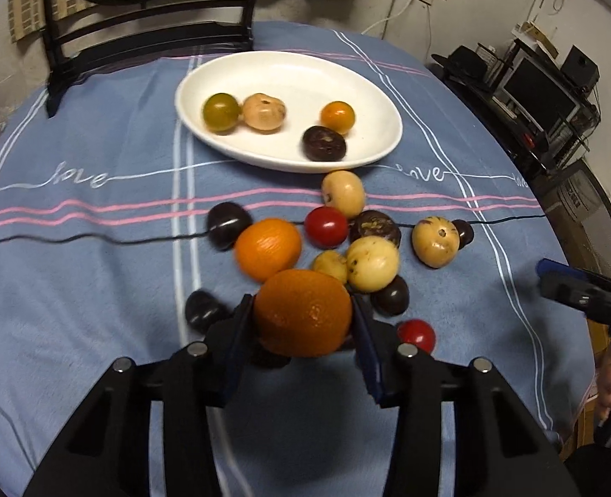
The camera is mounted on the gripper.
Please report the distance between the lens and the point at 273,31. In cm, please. 39.8 cm
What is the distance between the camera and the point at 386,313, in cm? 17.9 cm
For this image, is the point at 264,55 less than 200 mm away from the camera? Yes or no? No
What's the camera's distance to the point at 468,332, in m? 0.188 m
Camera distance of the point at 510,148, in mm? 728 mm
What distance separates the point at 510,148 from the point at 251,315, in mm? 1111 mm
